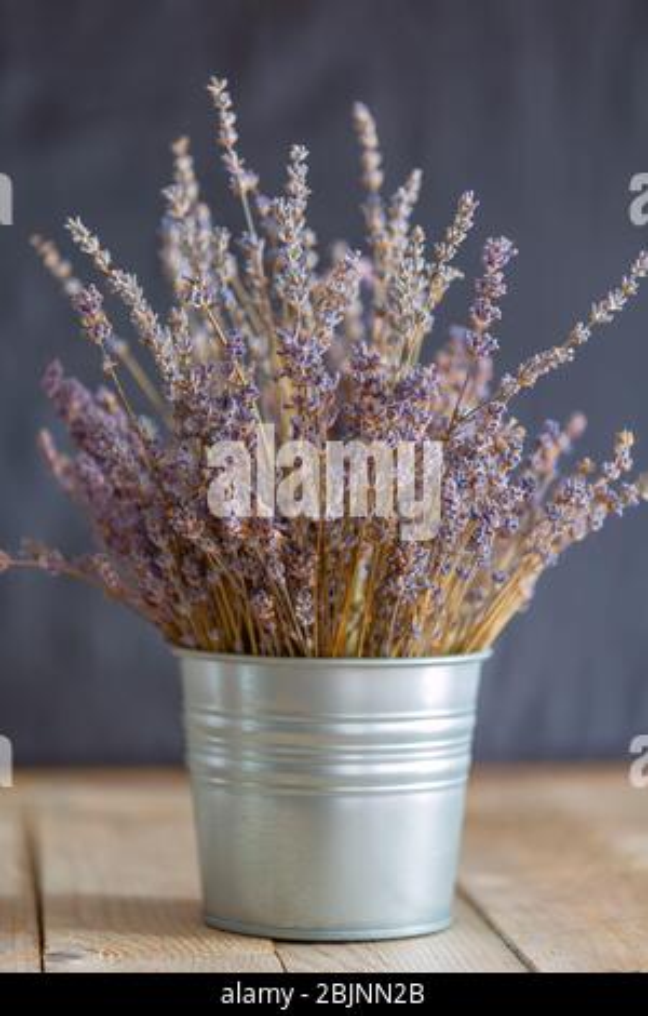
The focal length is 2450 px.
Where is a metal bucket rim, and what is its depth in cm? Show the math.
Position in the image: (333, 660)
Edges: (171, 651), (489, 658)
Span in pixels = √((489 - 171)² + (658 - 651)²) = 318 px
True span ≈ 13.6 cm
Distance from the camera = focal length · true span / span in pixels = 2450 · 13.6 / 318 = 104.8 cm
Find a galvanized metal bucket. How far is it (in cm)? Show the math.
Position in the image: (329, 792)
Edges: (329, 660), (329, 939)
Span in pixels = 939 - 660 = 279 px
True span ≈ 11.9 cm
Distance from the camera = focal length · true span / span in pixels = 2450 · 11.9 / 279 = 104.5 cm
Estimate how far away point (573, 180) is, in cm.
155.1
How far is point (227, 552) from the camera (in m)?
1.038
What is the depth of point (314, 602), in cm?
102.7
